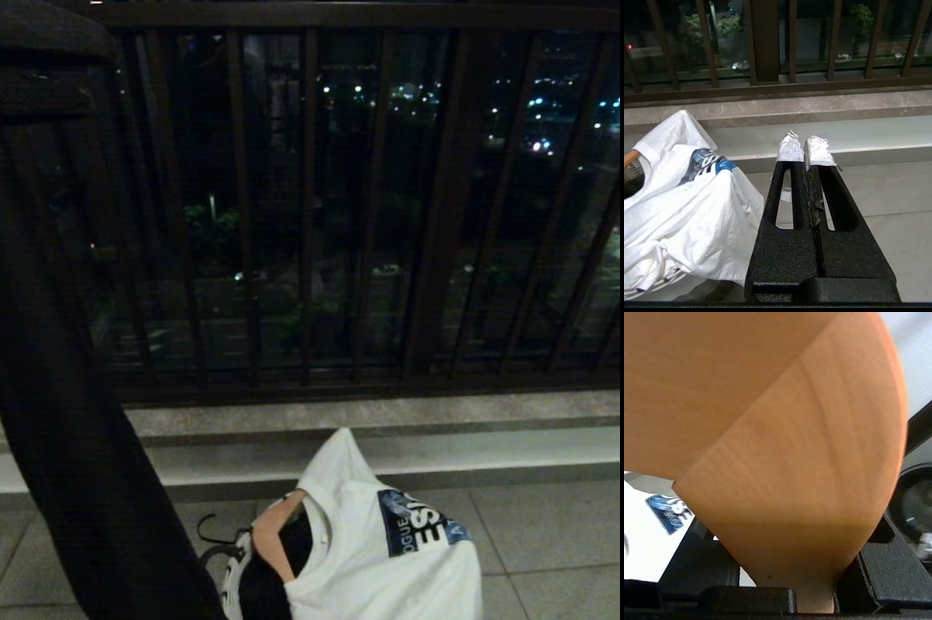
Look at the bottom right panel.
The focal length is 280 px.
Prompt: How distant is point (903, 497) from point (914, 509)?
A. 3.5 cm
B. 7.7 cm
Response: B

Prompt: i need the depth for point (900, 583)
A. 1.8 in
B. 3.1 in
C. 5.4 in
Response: B

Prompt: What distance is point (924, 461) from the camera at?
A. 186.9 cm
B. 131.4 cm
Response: B

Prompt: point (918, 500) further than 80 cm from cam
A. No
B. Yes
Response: B

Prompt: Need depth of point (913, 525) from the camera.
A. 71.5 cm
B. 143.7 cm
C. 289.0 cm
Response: B

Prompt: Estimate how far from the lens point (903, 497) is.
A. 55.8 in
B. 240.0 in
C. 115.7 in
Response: A

